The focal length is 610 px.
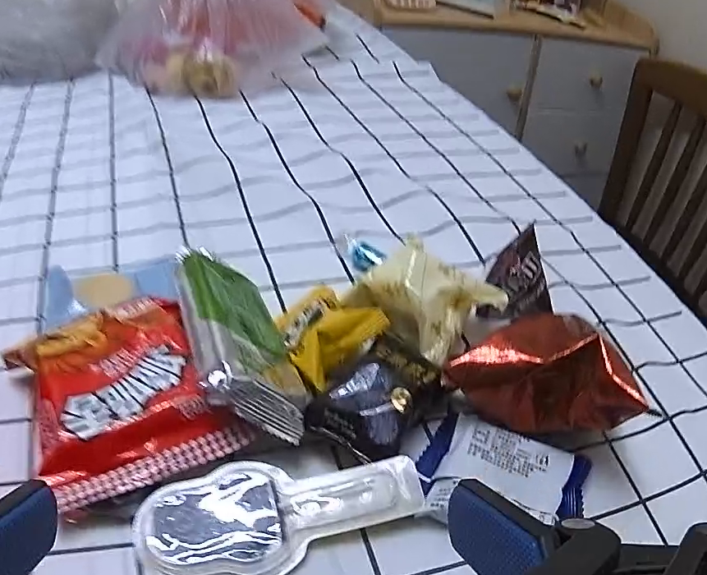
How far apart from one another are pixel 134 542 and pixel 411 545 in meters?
0.116

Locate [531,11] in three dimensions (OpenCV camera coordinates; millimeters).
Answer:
(334, -494, 998)

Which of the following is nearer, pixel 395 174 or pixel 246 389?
pixel 246 389

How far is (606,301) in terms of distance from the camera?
39.2 cm

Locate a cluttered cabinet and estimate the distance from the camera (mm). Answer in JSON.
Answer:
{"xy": [565, 70], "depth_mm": 977}

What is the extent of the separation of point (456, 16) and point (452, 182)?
516 millimetres

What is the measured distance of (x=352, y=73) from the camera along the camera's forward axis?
2.228 feet

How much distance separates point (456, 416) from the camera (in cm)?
28.5

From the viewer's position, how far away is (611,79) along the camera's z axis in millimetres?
1017

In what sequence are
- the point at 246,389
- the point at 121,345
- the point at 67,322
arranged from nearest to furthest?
the point at 246,389 < the point at 121,345 < the point at 67,322

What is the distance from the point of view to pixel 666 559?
0.278 feet

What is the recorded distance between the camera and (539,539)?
0.099 meters

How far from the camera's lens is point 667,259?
1049 millimetres

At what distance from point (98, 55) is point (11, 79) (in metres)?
0.115

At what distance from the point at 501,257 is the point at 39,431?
0.265 meters

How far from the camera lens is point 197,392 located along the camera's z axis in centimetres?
25.7

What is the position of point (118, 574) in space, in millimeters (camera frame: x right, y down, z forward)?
(-92, 115, 214)

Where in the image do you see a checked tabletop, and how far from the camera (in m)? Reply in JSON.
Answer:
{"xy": [65, 161], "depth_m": 0.469}

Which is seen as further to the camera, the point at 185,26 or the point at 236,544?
the point at 185,26
